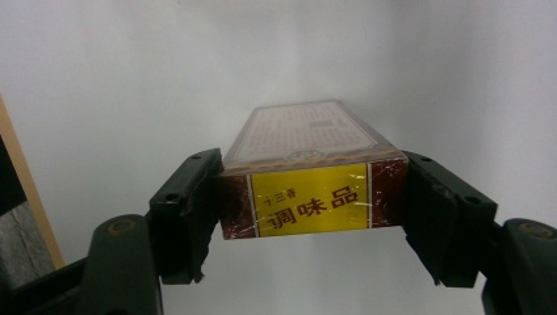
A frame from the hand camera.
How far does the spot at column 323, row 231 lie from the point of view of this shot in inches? 3.4
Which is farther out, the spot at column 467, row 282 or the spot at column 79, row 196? spot at column 79, row 196
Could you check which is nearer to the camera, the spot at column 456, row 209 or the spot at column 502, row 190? spot at column 456, row 209
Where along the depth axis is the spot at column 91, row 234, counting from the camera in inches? 9.4
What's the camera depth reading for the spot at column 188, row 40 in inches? 7.5
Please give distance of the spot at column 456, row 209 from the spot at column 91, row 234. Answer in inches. 10.6
